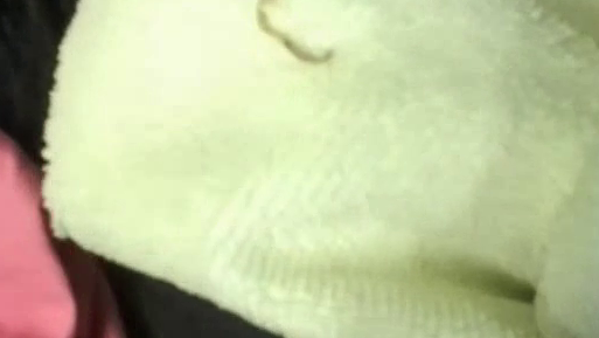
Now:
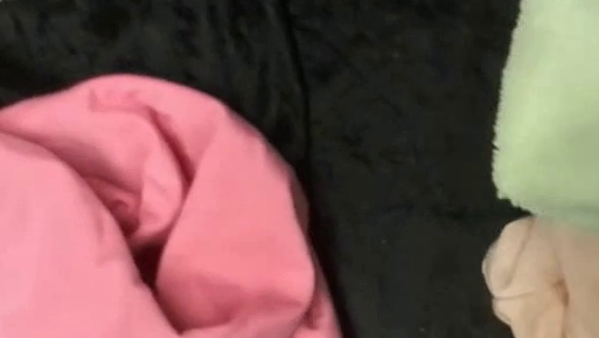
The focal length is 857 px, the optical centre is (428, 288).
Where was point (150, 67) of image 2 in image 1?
out of view
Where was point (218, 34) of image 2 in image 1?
out of view
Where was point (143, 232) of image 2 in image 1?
out of view
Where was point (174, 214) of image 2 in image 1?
out of view
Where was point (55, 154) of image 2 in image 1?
out of view
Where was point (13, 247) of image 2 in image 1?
out of view
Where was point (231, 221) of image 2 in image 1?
out of view
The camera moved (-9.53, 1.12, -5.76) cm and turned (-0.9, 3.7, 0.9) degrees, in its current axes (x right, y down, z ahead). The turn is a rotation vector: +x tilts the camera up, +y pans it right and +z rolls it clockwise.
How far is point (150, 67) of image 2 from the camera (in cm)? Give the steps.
In image 1: out of view, so can't triangulate
Depth by eye ≈ 36.3 cm
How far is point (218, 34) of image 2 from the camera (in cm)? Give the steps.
In image 1: out of view, so can't triangulate
Depth by eye ≈ 35.5 cm
